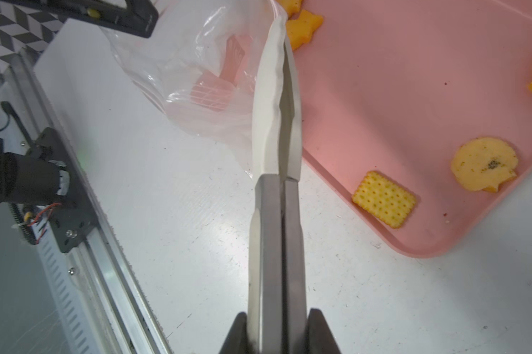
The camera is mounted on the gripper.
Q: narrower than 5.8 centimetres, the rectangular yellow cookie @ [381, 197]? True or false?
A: true
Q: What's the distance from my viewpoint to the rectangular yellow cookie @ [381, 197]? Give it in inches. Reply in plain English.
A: In camera coordinates, the rectangular yellow cookie @ [381, 197] has a depth of 8.3 inches.
